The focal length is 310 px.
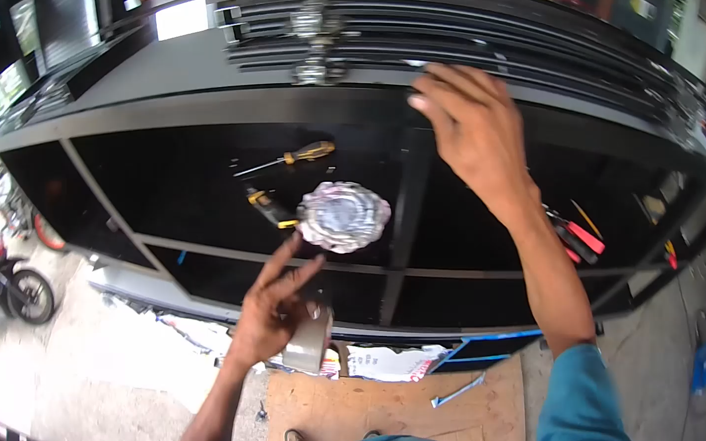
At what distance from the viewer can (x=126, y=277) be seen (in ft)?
2.760

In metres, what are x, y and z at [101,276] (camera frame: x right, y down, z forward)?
(-1.031, 0.253, 0.923)

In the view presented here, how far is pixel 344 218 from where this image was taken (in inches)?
22.14

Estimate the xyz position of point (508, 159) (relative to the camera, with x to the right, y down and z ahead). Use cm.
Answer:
(12.8, -4.8, 22.2)

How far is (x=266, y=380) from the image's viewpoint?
1.280 metres

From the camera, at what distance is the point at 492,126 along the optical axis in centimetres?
21.1

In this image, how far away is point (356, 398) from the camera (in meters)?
1.248

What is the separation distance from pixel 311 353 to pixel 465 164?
0.265m

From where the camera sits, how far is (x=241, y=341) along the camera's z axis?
0.957 ft

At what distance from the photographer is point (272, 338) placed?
0.972 ft

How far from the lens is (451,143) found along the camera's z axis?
23.9 cm

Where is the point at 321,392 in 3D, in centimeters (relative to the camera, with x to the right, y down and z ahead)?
(-14.0, 81.2, 125.9)

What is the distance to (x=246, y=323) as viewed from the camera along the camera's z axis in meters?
0.297

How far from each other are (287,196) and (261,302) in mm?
335

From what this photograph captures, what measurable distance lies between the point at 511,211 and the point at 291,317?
0.255 metres
